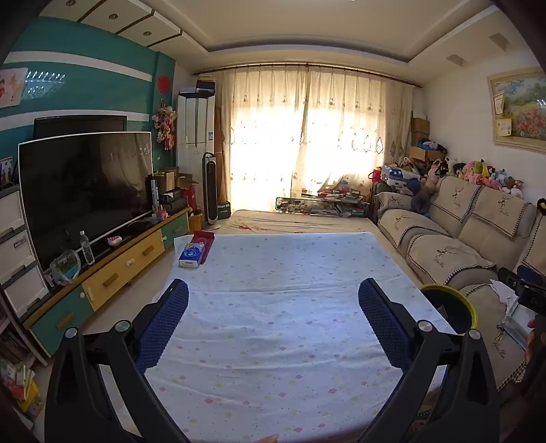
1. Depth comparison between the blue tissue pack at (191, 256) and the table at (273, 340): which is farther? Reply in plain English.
The blue tissue pack is the farther one.
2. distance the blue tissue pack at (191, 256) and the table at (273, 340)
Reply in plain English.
Around 31.1 centimetres, point to point.
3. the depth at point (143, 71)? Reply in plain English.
It's about 157.5 centimetres away.
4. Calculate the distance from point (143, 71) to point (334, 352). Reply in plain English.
Around 282.3 centimetres, point to point.
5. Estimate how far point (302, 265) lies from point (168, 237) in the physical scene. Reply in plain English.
I'd say 176.8 centimetres.
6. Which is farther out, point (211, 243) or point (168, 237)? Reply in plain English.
Point (168, 237), I'd say.
